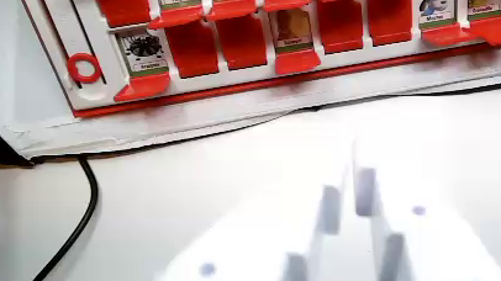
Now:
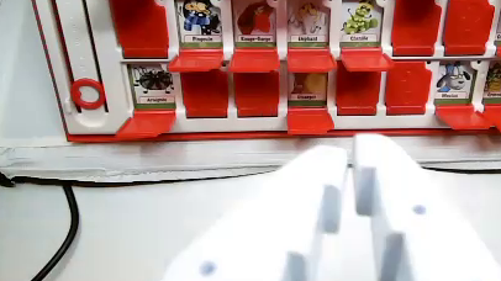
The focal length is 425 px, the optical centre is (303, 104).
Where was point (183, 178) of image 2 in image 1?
[189, 137]
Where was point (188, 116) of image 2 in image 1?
[181, 76]
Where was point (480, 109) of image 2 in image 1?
[466, 25]
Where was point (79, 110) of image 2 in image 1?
[79, 85]
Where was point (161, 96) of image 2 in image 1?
[153, 62]
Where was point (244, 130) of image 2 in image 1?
[238, 82]
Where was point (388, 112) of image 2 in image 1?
[374, 43]
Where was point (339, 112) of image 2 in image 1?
[327, 51]
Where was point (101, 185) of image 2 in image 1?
[114, 154]
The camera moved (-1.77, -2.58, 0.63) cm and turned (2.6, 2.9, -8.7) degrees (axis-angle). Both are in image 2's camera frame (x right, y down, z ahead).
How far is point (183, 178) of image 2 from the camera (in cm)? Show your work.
In image 1: (189, 137)
Lens distortion: small
With the camera's turn undone = (189, 137) rotated by (-2.6, -2.9, 8.7) degrees = (160, 137)
Shift in y = 137 - 178 = -41 px
Pixels from centre = 137 - 104 = 33 px
Depth = (focal length * move down - pixels from centre * move ahead) / shift = (425 * (-2.58) - 33 * 0.63) / (-41) = (-1096.5 - 20.79) / (-41) = -1117.29 / (-41) = 27.3 cm
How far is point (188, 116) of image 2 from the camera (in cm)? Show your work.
In image 1: (181, 76)
Lens distortion: small
With the camera's turn undone = (181, 76) rotated by (-2.6, -2.9, 8.7) degrees = (162, 75)
Shift in y = 75 - 116 = -41 px
Pixels from centre = 75 - 104 = -29 px
Depth = (focal length * move down - pixels from centre * move ahead) / shift = (425 * (-2.58) - (-29) * 0.63) / (-41) = (-1096.5 - (-18.27)) / (-41) = -1078.23 / (-41) = 26.3 cm
